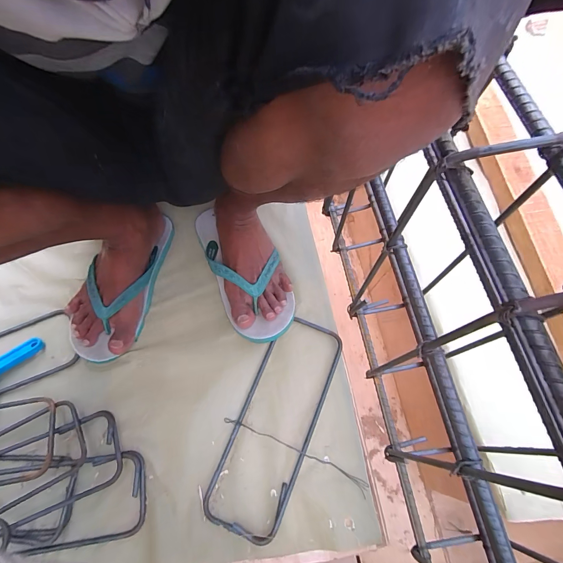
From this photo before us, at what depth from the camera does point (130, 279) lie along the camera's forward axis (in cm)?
46.8

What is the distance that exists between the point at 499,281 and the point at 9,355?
23.44 inches

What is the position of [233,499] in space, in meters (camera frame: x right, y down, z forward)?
(-0.064, 0.284, 0.390)

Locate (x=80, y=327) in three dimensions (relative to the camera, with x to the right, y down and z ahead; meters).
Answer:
(-0.301, 0.070, 0.459)

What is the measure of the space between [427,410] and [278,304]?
13.42 inches

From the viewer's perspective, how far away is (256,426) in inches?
16.95

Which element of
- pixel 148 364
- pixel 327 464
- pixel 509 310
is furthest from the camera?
pixel 148 364

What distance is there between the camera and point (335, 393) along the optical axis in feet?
1.519

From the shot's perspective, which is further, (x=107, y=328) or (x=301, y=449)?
(x=107, y=328)

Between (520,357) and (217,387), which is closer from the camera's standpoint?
(520,357)

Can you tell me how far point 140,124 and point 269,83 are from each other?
0.267 meters

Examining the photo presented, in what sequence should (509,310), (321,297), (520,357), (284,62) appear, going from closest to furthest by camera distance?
(284,62) → (509,310) → (520,357) → (321,297)

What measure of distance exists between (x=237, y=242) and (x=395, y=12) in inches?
15.54

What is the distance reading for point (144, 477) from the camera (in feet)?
1.276

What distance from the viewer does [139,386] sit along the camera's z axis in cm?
44.1

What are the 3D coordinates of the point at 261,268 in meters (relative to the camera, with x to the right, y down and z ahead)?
(-0.033, -0.016, 0.499)

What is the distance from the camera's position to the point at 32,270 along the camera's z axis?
1.734 feet

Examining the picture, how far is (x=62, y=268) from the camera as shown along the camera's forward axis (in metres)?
0.540

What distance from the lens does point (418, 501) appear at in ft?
1.935

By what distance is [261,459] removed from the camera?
0.414 metres

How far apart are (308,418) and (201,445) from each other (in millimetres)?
152

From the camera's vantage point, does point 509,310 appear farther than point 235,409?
No

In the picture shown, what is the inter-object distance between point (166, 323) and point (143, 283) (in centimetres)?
7.1
